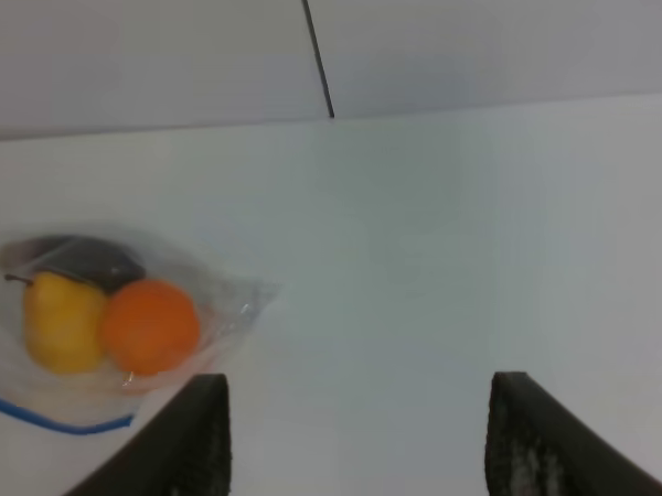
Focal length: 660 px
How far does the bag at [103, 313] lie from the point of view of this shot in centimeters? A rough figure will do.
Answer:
52 centimeters
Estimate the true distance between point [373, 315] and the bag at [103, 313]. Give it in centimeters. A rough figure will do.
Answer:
21 centimeters
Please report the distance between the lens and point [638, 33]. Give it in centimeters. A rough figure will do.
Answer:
52 centimeters
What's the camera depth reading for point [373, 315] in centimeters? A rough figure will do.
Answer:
53 centimeters
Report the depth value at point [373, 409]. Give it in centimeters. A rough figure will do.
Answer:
49 centimeters
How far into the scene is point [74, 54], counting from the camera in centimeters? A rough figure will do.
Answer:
57 centimeters
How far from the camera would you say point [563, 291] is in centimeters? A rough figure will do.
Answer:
51 centimeters
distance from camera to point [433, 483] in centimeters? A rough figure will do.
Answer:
46 centimeters
